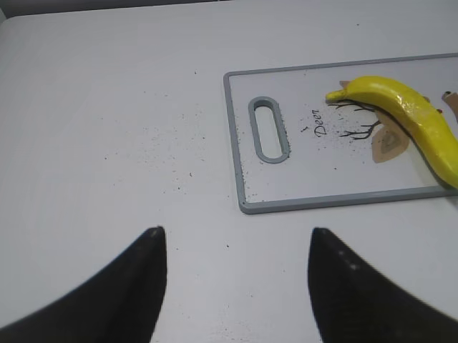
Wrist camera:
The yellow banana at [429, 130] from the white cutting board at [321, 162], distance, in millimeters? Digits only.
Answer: 120
